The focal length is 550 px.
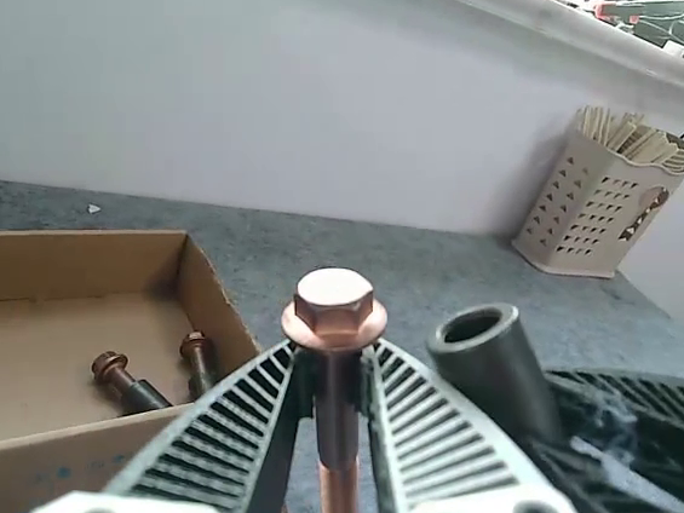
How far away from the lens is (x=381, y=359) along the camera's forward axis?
0.114m

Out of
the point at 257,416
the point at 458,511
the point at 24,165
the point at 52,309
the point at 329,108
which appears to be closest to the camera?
the point at 458,511

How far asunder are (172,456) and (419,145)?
0.506 metres

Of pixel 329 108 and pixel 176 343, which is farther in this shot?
pixel 329 108

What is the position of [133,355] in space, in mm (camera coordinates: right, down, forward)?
(-127, 60, 333)

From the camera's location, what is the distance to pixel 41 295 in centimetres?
33.9

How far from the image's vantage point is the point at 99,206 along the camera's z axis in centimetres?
44.9

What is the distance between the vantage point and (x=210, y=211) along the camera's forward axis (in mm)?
504

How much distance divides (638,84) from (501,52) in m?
0.202

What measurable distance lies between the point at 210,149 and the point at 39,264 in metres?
0.195

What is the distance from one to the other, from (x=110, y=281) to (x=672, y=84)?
0.623 metres

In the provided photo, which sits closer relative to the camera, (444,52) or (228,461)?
(228,461)

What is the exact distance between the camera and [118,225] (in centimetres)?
43.6

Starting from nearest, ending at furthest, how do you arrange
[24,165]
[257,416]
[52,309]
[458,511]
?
[458,511], [257,416], [52,309], [24,165]

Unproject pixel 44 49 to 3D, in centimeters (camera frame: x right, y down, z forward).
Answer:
(-21.1, -14.7, 39.1)

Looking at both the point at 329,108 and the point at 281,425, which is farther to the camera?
the point at 329,108

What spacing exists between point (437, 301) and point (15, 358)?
1.135 feet

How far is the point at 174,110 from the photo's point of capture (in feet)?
1.477

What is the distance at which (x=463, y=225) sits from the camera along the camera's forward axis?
0.655 metres

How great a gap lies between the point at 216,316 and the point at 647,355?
0.469m

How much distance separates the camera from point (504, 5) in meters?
0.475

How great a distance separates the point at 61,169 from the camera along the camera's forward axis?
0.444 metres

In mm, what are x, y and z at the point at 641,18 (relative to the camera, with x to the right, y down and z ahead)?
(314, -249, 581)
